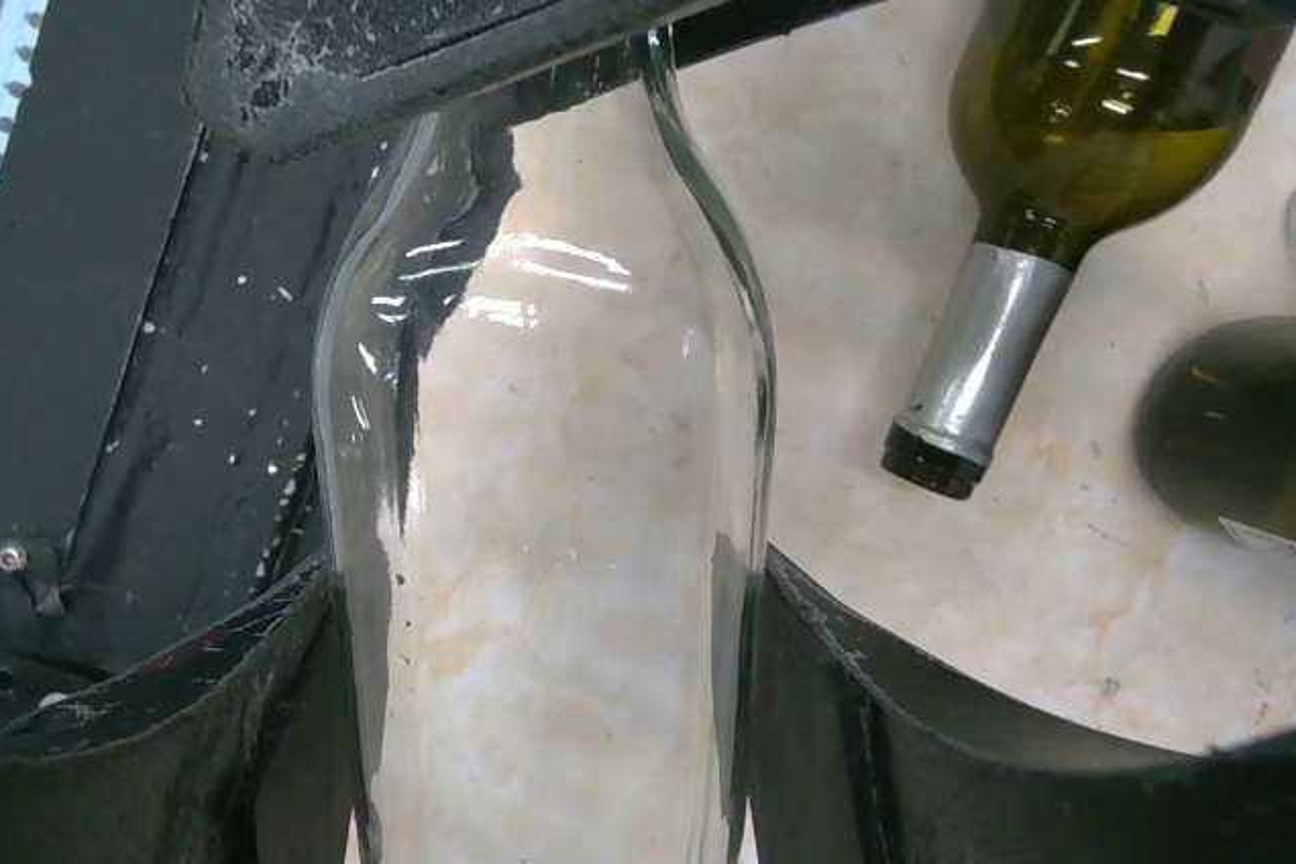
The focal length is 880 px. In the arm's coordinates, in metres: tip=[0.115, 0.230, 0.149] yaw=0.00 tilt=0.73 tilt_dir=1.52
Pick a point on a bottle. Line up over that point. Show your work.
Bottle: pixel (1292, 408)
Where the gripper would land: (545, 432)
Error right in the image ≈ 0.194 m
Error up in the image ≈ 0.017 m
Image right, in the arm's axes = (cos(yaw), sin(yaw)) = (cos(0.00), sin(0.00)) = (1.000, 0.000)
Image up, in the arm's axes = (-sin(yaw), cos(yaw)) = (0.000, 1.000)
Move = error right * image right + error up * image up = 0.194 * (1.000, 0.000) + 0.017 * (0.000, 1.000) = (0.194, 0.017) m
New position = tip + move = (0.115, 0.230) + (0.194, 0.017) = (0.309, 0.247) m
Distance to move = sqrt(0.194^2 + 0.017^2) = 0.195 m
Lined up before the move (within 0.02 m)? 0.195 >= 0.02, so no
